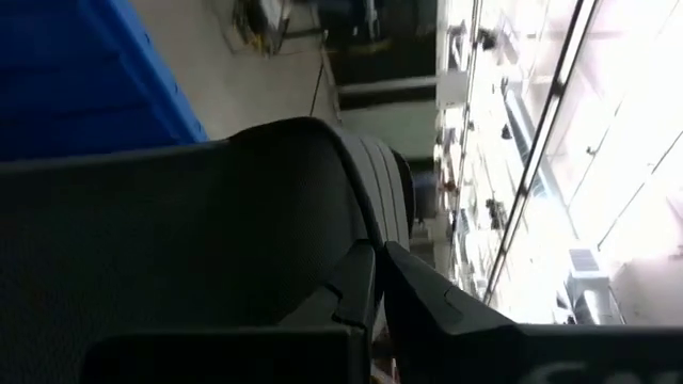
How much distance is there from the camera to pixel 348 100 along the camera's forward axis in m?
5.30

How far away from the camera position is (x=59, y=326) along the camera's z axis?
11.0cm

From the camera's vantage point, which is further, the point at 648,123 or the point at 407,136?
the point at 407,136

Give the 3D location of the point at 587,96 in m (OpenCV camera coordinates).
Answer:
(2.151, -0.877, 3.029)

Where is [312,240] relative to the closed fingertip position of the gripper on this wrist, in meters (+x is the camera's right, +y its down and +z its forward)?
(-0.022, -0.003, 0.015)

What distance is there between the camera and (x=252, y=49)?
2774mm

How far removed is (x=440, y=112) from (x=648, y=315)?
3.53 m

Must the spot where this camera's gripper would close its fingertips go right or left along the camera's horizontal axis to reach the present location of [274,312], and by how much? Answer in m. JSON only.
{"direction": "left", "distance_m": 0.035}

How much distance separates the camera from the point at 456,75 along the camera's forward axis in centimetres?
479.1

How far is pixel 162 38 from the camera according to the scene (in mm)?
1749

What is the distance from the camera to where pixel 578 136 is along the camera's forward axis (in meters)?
3.19

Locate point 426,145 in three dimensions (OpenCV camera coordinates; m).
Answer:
(1.307, -0.799, 5.541)

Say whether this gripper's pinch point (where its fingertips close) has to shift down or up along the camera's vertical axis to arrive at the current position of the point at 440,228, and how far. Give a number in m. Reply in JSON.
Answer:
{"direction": "down", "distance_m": 0.447}

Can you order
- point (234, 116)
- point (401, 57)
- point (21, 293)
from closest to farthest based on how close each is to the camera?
point (21, 293), point (234, 116), point (401, 57)

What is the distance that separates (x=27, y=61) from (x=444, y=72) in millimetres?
5144

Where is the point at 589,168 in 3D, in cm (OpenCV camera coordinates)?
(222.8, -25.0, 311.3)

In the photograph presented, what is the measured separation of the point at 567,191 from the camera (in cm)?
336.9

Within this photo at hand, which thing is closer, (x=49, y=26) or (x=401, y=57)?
(x=49, y=26)

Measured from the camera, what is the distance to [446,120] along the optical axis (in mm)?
5066

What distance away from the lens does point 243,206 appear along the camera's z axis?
12.5 cm

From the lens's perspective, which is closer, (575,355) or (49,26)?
(575,355)

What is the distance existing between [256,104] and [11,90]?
2719 millimetres

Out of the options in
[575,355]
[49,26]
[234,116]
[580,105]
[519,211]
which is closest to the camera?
[575,355]

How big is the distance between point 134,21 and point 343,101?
208.47 inches

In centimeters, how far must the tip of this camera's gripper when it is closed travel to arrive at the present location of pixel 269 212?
4.3

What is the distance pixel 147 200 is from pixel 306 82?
4349 mm

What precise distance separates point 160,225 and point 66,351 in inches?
1.81
